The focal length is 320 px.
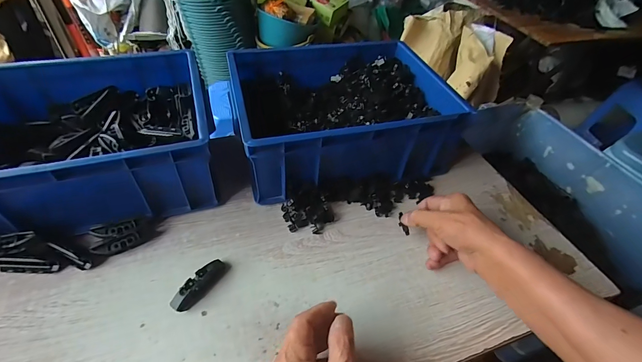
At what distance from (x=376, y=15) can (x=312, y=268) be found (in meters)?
2.168

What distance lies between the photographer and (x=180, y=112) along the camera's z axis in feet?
1.723

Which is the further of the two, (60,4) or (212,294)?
(60,4)

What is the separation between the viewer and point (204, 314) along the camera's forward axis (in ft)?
1.221

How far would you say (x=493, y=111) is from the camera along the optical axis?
835 mm

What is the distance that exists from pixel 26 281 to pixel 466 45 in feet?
4.895

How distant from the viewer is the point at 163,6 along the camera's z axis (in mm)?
1366

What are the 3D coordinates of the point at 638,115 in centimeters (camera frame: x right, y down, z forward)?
(133.9, -27.5, 135.8)

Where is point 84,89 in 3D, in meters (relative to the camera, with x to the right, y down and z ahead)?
(-0.399, -0.154, 0.543)

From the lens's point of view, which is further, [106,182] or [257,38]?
[257,38]

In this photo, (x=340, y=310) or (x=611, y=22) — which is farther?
(x=611, y=22)

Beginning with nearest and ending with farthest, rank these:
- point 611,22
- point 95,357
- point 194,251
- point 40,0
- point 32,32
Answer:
point 95,357 < point 194,251 < point 611,22 < point 40,0 < point 32,32

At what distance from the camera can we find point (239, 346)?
35.0 centimetres

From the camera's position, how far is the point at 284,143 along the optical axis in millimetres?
405

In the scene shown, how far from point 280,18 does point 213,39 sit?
0.313 meters

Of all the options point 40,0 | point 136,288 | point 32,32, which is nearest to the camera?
point 136,288

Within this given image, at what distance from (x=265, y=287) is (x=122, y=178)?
21.8 cm

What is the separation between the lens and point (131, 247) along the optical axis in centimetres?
41.8

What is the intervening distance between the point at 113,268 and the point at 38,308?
0.259 ft

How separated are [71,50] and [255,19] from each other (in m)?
0.925

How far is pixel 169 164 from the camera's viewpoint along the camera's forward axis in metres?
0.389

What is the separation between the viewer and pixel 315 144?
41.9 centimetres

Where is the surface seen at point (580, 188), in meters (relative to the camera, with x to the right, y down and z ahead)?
(0.607, 0.018, 0.754)
